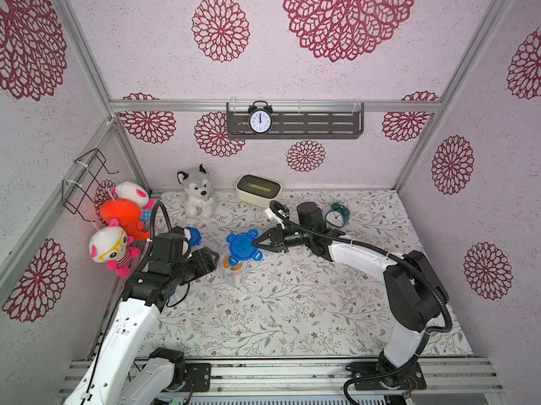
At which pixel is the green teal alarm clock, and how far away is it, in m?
(337, 216), 1.075 m
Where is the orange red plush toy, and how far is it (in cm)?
(125, 211), 90.7 cm
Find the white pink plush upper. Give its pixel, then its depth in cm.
(124, 189), 95.7 cm
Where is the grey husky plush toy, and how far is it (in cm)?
(198, 186), 100.7 cm
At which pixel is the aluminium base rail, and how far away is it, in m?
(469, 374), 0.772 m
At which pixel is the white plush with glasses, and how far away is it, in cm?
(110, 244), 81.2 cm
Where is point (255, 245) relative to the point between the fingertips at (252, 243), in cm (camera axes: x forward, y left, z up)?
-1.2, -1.2, -0.3
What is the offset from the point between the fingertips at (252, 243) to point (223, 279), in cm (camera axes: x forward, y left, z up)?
14.2, 10.7, -14.5
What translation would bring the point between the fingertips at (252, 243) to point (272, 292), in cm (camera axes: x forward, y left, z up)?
12.2, -6.9, -18.5
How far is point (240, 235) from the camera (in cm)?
81.4
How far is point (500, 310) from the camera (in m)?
0.752
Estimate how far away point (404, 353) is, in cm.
60.2
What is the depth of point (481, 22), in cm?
76.7
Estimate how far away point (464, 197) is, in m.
0.887
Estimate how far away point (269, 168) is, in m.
1.199
